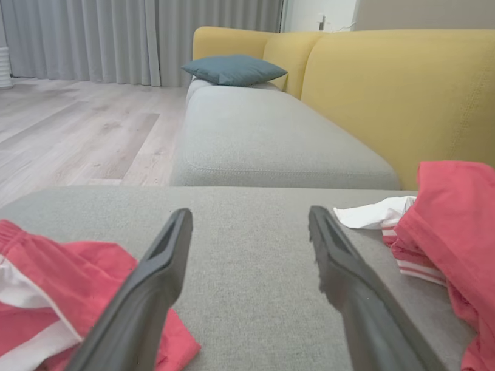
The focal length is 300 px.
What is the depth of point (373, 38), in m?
1.019
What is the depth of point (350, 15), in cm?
176.1
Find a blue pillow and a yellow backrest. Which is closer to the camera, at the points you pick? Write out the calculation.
Blue pillow: at (238, 70), depth ≈ 166.0 cm
Yellow backrest: at (441, 95), depth ≈ 66.7 cm
Comparison: 66.7 < 166.0
Closer: yellow backrest
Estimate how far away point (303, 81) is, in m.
1.638
